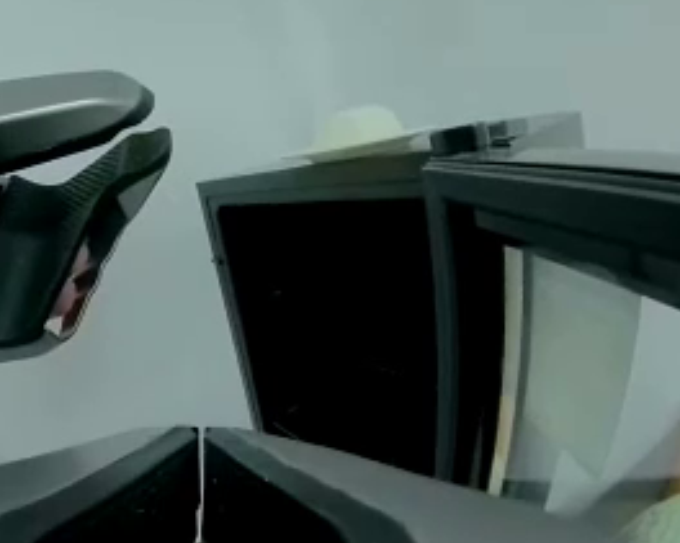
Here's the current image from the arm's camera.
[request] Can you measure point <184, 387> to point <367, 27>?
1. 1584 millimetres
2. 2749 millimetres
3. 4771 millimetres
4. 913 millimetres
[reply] 4.
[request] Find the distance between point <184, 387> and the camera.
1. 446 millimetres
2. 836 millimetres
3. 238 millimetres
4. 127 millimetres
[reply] 2.
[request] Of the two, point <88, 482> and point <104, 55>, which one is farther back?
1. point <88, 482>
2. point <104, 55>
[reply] 2.
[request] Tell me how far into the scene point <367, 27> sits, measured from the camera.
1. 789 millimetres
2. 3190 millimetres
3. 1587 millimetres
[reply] 1.
